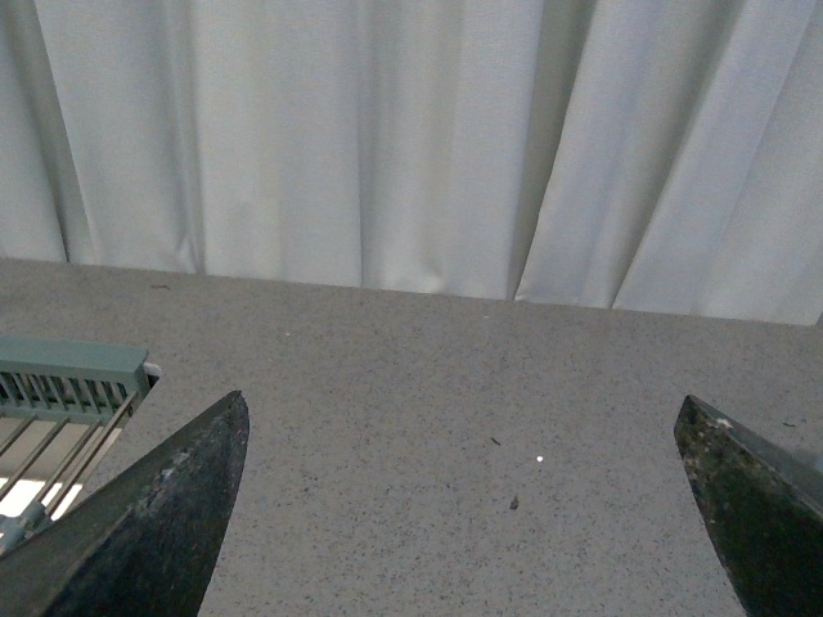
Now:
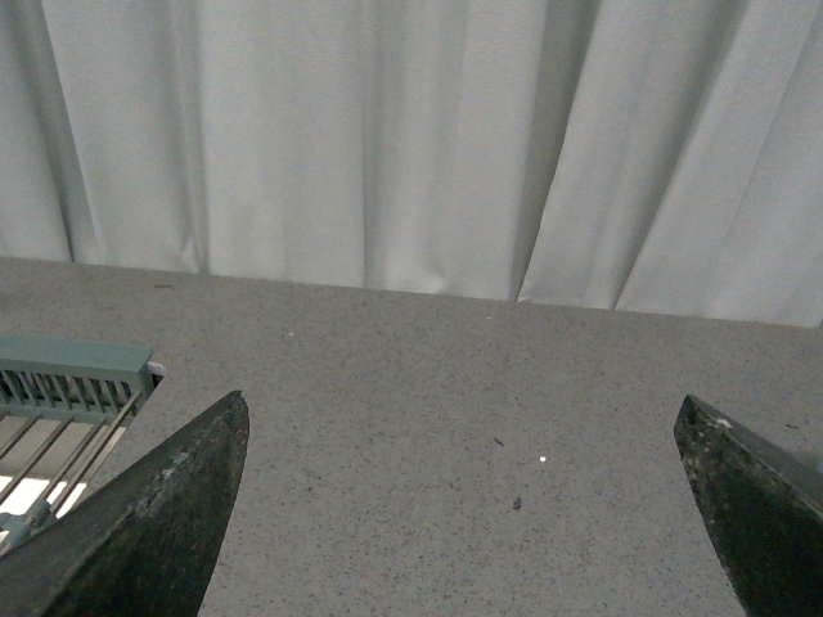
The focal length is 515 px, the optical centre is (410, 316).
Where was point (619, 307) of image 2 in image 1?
[616, 306]
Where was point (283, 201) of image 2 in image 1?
[279, 200]
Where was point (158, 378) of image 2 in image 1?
[154, 379]
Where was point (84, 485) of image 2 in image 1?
[79, 486]
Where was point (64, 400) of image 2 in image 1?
[60, 401]
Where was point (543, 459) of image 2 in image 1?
[540, 459]
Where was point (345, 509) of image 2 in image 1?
[341, 510]
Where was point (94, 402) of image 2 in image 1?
[90, 404]
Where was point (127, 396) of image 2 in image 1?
[123, 397]
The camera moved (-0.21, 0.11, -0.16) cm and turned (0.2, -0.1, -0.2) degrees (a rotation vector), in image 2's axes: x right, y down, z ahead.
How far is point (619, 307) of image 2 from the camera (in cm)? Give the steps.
Match in image 1: (616, 306)
Lens distortion: small
Corrected for the turn = (616, 306) rotated by (-0.2, 0.1, 0.2) degrees = (617, 309)
Shift in x = 617 − 619 = -2 px, too small to triangulate
Estimated depth ≈ 66.9 cm
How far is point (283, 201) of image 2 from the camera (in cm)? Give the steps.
Match in image 1: (279, 200)
Lens distortion: small
Corrected for the turn = (279, 200) rotated by (-0.2, 0.1, 0.2) degrees = (280, 201)
Shift in x = 280 − 283 = -3 px, too small to triangulate
Estimated depth ≈ 61.3 cm
